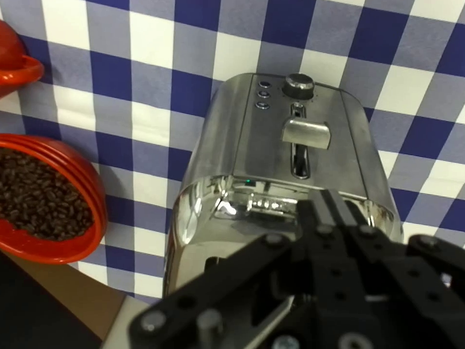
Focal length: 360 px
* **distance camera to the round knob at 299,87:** 11 in.
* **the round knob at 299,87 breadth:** 1 in.
